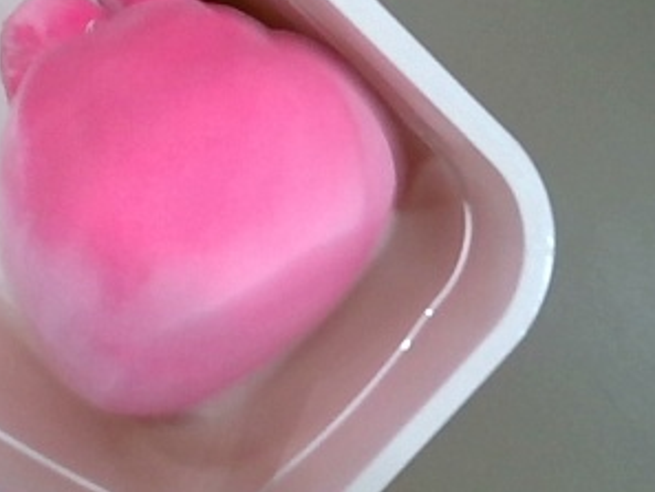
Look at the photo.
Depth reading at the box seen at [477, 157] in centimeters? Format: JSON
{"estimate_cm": 33.1}

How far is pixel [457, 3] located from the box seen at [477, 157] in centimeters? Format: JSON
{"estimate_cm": 15.0}

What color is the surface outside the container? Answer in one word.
Gray

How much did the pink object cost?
The photo doesn't show its price, so I can't tell.

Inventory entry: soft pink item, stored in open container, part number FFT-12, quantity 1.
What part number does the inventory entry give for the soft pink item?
The inventory entry gives the part number as FFT-12.

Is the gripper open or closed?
The gripper can't be seen in this photo, so I can't tell whether it is open or closed.

